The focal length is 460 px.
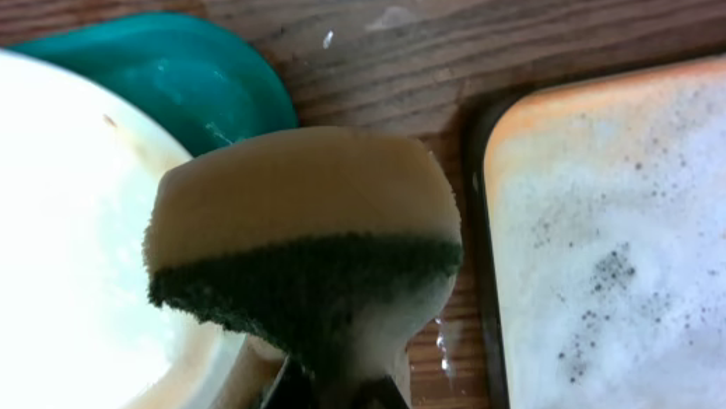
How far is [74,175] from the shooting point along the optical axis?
164 millimetres

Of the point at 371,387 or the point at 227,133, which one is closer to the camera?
the point at 371,387

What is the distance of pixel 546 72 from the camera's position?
0.19 metres

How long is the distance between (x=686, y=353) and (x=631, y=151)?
0.11 meters

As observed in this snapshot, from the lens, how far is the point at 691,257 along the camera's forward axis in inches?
8.31

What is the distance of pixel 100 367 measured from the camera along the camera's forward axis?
184 millimetres

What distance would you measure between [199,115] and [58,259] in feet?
0.26

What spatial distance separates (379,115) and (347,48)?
3.0cm

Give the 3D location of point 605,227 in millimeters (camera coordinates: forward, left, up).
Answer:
(201, -103, -10)

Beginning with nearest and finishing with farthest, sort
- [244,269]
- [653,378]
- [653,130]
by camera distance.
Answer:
[244,269]
[653,130]
[653,378]

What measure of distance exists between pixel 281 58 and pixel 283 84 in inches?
0.46

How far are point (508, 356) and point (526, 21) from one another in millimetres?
146

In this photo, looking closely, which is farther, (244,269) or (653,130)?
(653,130)

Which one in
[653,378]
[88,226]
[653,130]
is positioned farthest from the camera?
[653,378]

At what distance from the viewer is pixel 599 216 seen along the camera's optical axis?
19.9 centimetres

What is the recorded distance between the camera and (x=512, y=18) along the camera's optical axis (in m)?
0.19

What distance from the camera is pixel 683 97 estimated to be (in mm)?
189

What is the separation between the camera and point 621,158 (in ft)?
0.63

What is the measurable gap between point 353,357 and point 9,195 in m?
0.16

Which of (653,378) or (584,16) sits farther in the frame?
(653,378)

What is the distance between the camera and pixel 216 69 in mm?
171

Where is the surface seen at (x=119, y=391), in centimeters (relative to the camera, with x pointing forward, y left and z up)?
(18.8, 10.4, -8.0)

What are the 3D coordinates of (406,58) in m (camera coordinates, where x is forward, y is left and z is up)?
(0.186, -0.017, 0.060)
